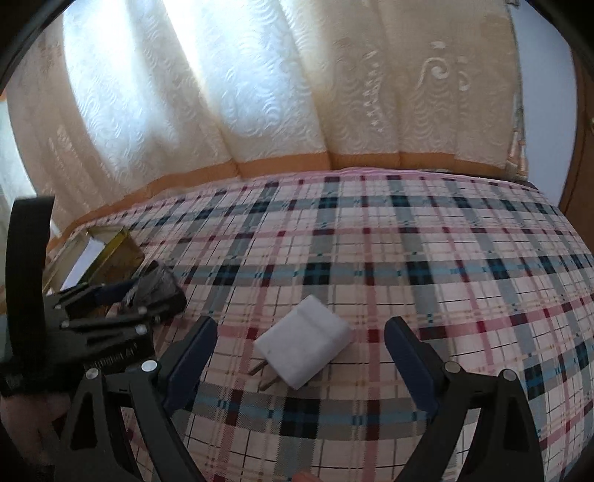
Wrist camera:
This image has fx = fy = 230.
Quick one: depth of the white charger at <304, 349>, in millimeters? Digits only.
117
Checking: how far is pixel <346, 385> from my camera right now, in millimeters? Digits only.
116
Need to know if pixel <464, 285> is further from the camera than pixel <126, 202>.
No
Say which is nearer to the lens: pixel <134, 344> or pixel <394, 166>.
pixel <134, 344>
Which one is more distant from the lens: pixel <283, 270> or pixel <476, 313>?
pixel <283, 270>
